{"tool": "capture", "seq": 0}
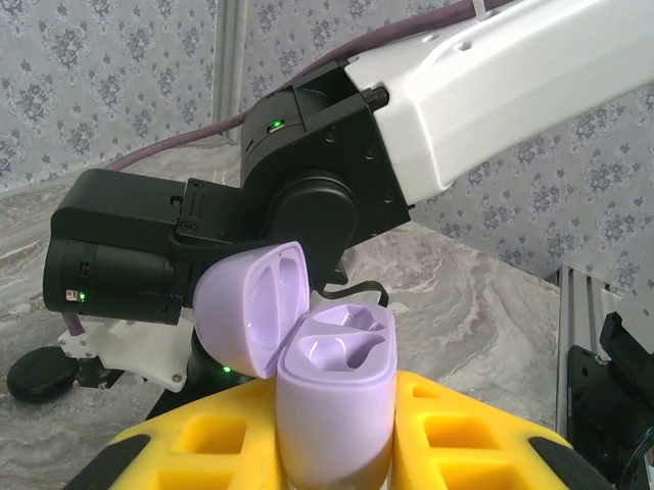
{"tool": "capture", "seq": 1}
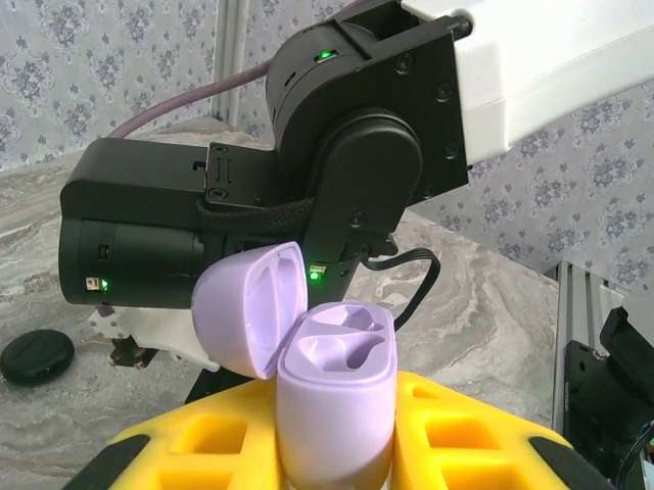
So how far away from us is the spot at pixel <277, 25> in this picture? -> The spot at pixel <277, 25> sits about 74.3 centimeters away.
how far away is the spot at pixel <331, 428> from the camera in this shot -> Estimated at 6.1 centimeters.
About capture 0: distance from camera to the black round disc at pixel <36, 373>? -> The black round disc at pixel <36, 373> sits about 32.1 centimeters away.
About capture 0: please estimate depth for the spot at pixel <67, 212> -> I'd estimate 16.6 centimeters.
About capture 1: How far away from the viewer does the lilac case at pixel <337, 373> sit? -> That's 6.4 centimeters.
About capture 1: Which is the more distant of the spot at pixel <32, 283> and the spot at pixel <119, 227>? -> The spot at pixel <32, 283>, by depth.
